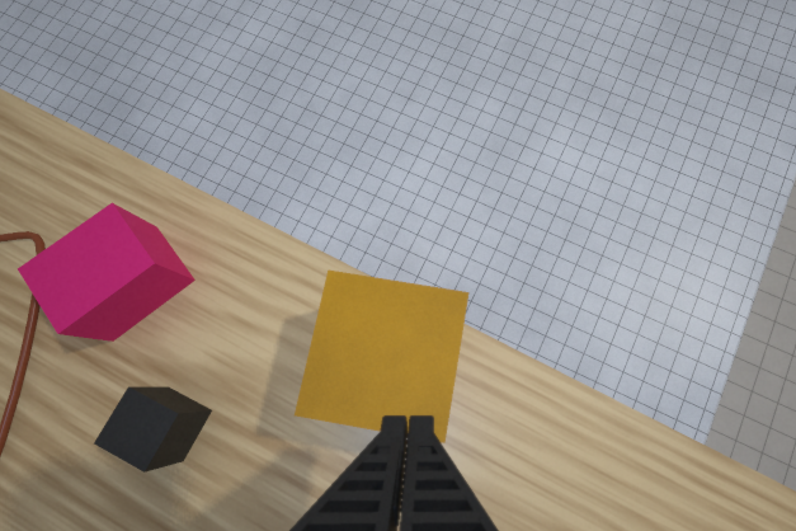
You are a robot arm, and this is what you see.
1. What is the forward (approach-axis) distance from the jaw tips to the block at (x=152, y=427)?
4.5 cm or so.
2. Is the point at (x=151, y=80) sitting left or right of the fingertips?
Pretty sure it's left.
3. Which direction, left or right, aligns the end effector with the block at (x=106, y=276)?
Left for the block at (x=106, y=276).
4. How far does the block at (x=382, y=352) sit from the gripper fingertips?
The block at (x=382, y=352) is 4.1 cm away.
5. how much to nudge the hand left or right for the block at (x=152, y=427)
From here, 11.3 cm to the left.
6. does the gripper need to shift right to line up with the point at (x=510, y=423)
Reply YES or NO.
YES
